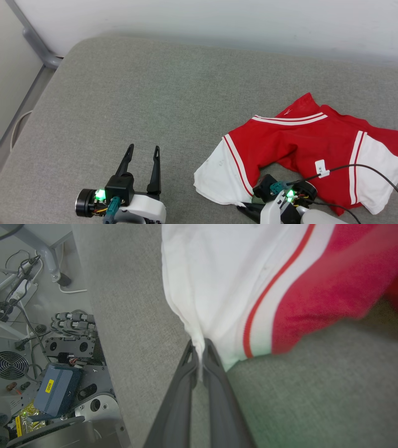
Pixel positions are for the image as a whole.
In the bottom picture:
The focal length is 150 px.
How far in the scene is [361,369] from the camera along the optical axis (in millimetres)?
75

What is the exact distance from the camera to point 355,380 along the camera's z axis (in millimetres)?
75

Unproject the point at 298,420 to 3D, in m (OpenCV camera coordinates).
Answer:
(0.054, 0.046, 0.079)

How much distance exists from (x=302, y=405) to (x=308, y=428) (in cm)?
1.2

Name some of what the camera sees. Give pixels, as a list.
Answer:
- garment (249,277)

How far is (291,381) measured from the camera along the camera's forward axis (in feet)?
0.28

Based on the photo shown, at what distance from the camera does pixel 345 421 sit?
0.07 meters

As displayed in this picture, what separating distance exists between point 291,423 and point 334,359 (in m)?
0.04

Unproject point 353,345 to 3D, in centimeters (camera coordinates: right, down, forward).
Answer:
(8.5, 0.6, 7.9)

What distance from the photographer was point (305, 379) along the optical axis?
82 millimetres

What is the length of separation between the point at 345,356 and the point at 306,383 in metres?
0.03

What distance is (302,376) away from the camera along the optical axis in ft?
0.27

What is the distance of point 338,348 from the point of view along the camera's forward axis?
80 millimetres

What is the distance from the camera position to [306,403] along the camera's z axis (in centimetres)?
7.9
